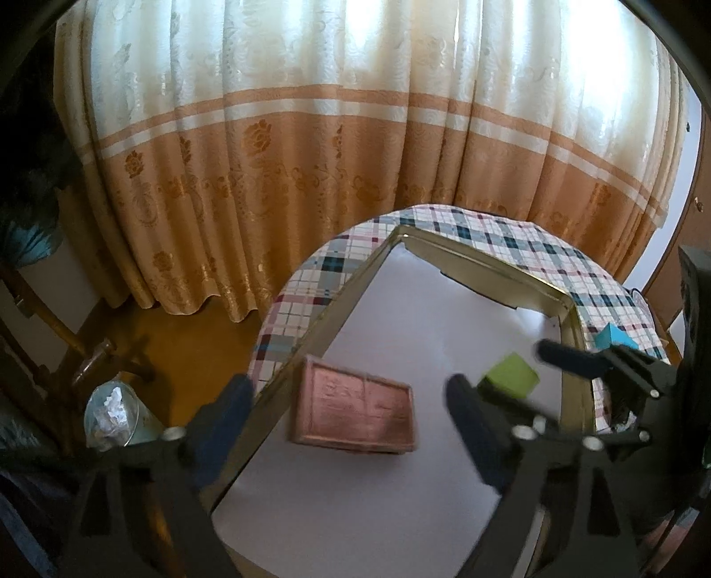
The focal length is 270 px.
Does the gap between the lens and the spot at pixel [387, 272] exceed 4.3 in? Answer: Yes.
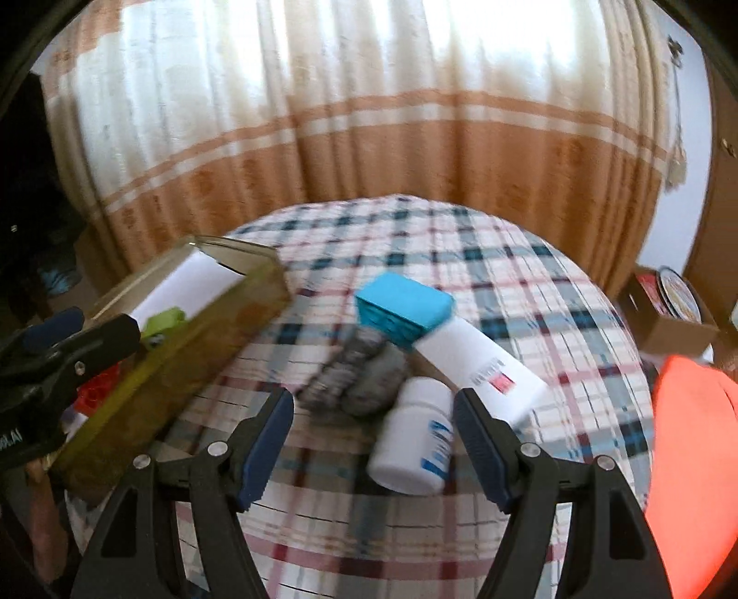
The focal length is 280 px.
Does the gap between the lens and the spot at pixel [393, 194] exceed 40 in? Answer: No.
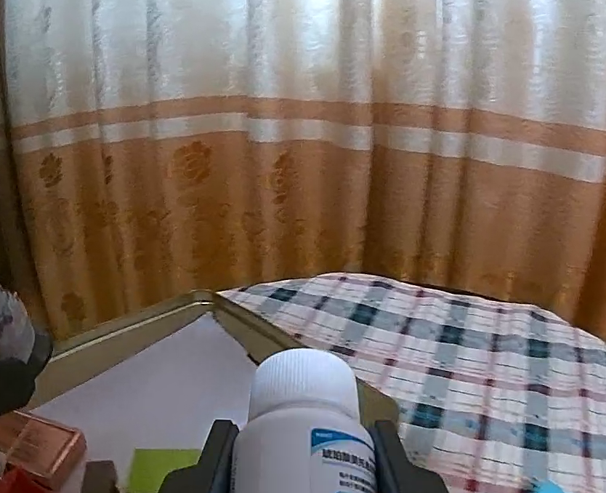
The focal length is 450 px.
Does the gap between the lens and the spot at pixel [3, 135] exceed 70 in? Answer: No.
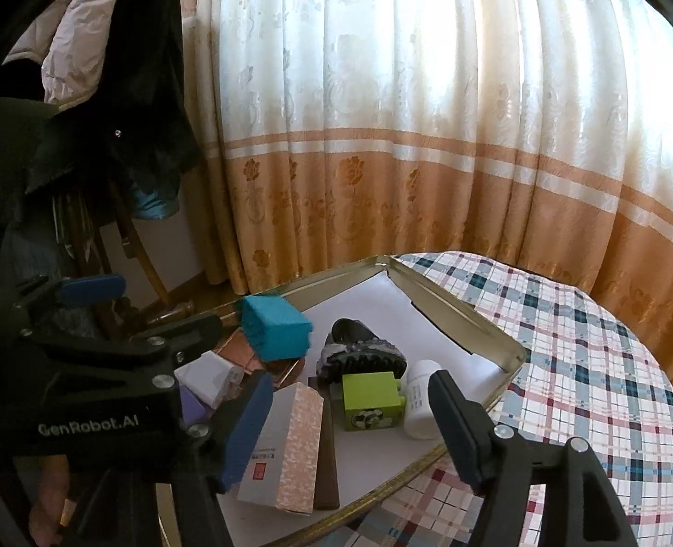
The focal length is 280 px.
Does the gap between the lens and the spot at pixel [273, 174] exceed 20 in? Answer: Yes.
